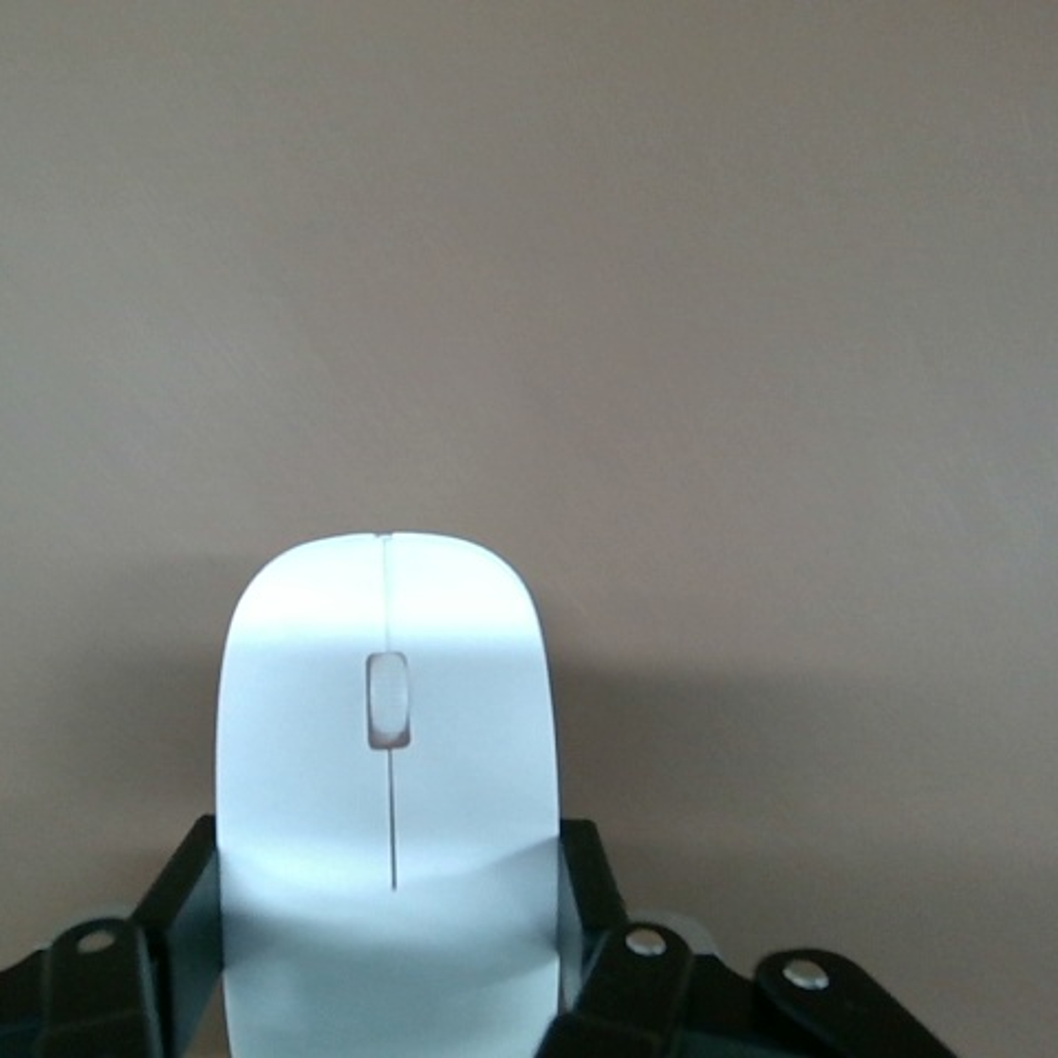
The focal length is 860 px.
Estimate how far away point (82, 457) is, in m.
0.194
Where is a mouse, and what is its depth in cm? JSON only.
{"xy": [389, 754], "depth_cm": 14.4}
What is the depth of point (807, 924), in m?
0.213
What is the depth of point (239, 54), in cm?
20.0
